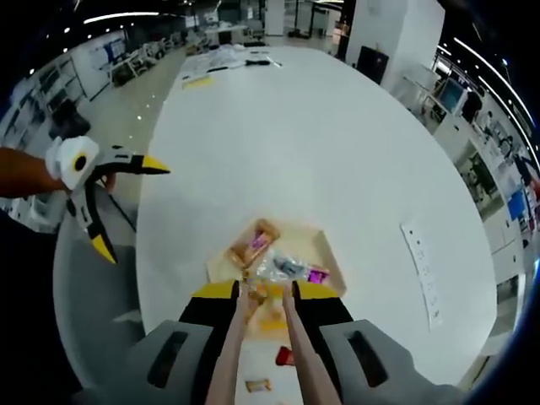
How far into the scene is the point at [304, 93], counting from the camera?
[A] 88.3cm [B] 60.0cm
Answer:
B
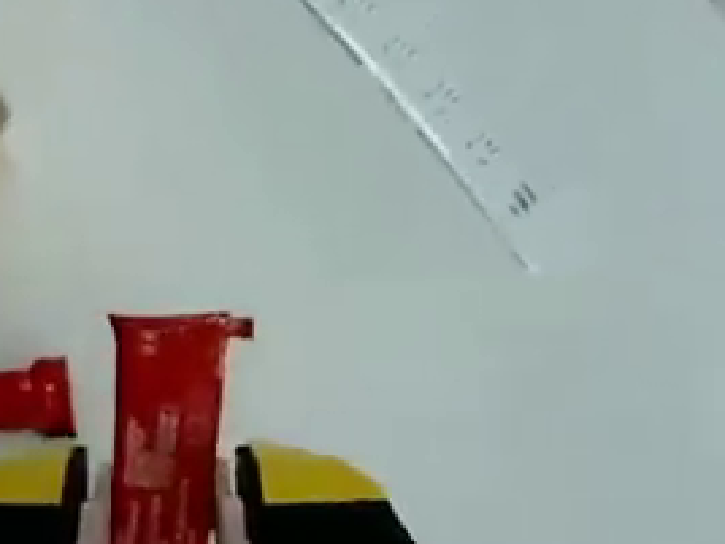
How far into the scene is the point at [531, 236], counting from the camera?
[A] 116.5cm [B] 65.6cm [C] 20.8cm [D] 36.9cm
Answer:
D
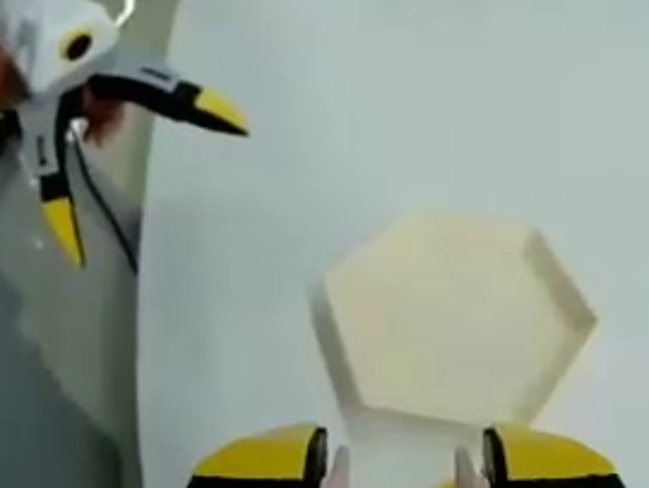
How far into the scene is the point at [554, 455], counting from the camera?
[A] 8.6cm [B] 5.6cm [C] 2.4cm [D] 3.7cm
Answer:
A
